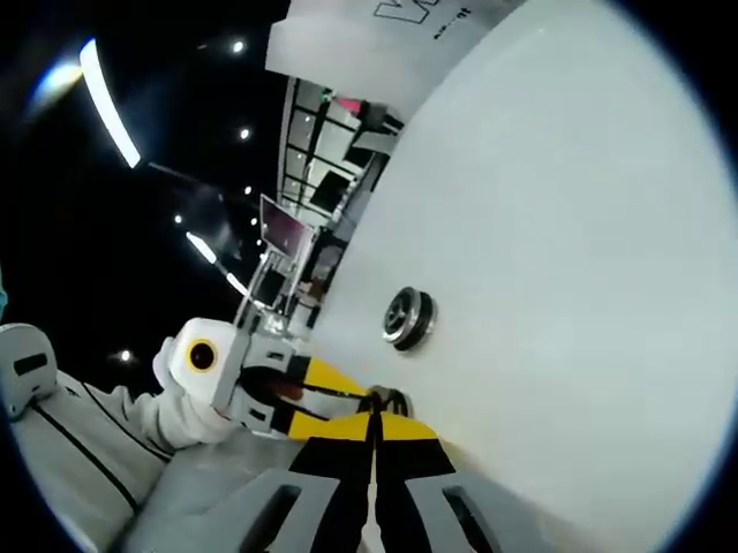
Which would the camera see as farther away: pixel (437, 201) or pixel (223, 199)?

pixel (223, 199)

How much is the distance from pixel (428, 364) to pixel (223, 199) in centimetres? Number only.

71.8

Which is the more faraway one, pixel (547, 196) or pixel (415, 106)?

pixel (415, 106)

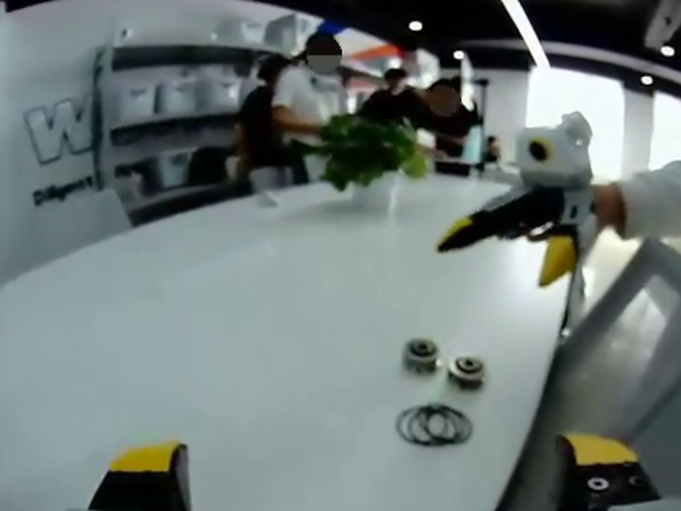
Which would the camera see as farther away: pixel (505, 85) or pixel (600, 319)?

pixel (505, 85)

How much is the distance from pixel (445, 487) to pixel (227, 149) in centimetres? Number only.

279.3

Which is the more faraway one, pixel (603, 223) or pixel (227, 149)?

pixel (227, 149)

